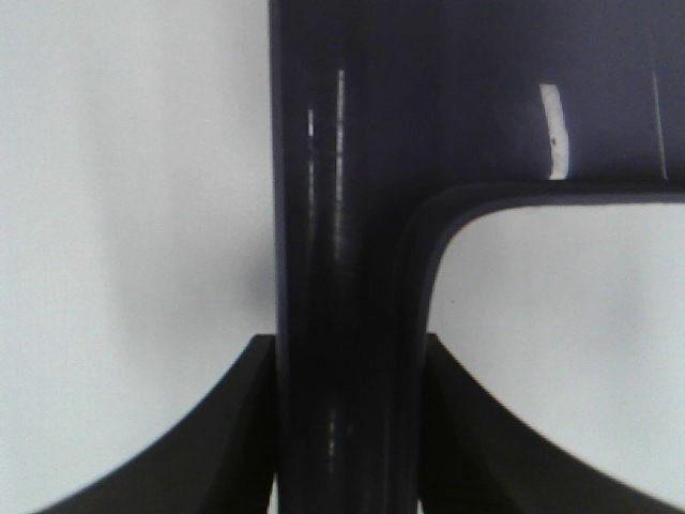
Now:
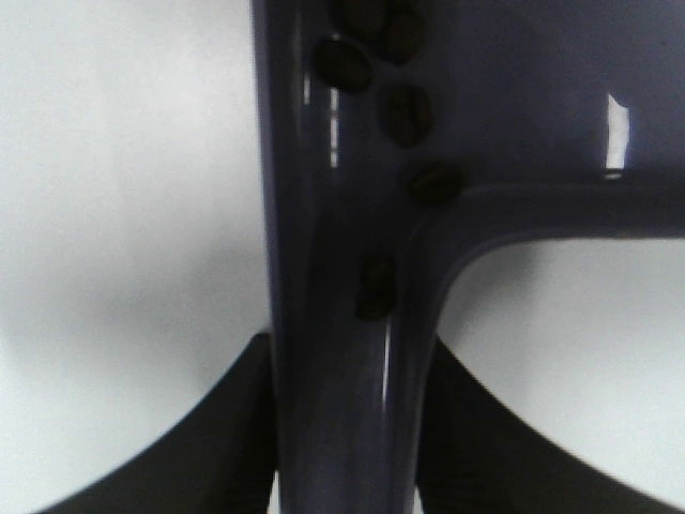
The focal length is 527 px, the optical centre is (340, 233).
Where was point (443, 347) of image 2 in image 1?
on the gripper
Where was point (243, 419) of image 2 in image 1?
on the gripper
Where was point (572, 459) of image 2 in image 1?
on the gripper
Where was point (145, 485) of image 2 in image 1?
on the gripper
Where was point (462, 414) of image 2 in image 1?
on the gripper
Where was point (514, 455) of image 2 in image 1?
on the gripper
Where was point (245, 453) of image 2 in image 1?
on the gripper
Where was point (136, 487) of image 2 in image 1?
on the gripper
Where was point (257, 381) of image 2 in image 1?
on the gripper
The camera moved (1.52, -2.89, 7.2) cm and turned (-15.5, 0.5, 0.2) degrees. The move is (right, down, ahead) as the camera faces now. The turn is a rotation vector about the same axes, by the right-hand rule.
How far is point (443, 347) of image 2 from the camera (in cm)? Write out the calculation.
Match in image 1: it moves with the camera, so can't triangulate
Depth by eye ≈ 10.8 cm
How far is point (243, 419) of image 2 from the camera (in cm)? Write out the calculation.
Match in image 1: it moves with the camera, so can't triangulate
Depth by eye ≈ 8.3 cm
